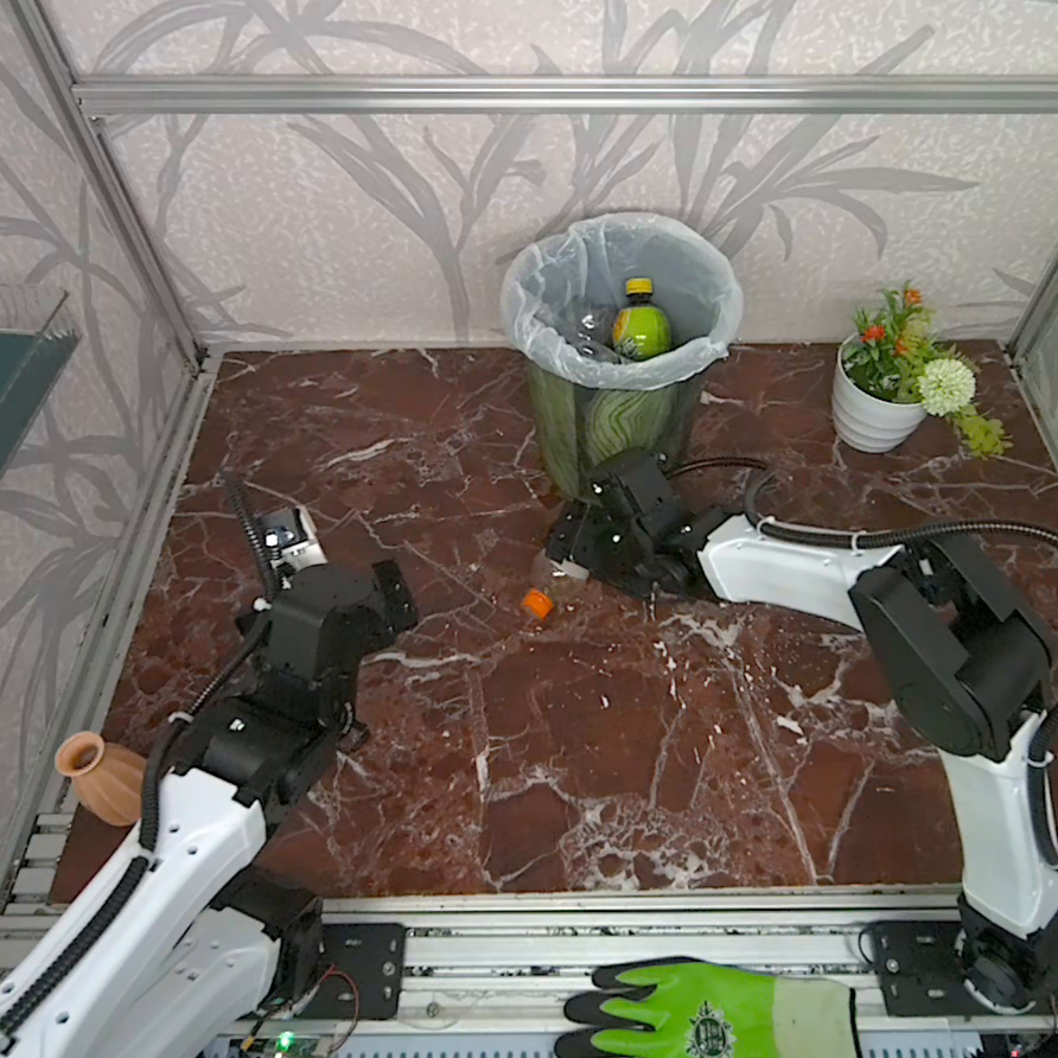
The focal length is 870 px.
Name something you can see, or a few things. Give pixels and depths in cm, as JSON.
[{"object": "green and black work glove", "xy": [689, 1031], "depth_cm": 70.8}, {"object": "white pot with flowers", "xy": [894, 369], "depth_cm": 102.9}]
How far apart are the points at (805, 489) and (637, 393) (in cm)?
32.2
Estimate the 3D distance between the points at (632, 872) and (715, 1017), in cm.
13.0
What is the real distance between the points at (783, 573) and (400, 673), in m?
0.468
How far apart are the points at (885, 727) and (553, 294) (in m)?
0.584
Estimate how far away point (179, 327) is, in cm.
122.1
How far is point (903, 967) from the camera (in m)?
0.748
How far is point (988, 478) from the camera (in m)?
1.090
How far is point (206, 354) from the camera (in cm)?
125.6
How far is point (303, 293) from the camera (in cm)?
120.6
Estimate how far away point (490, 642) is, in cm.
95.0
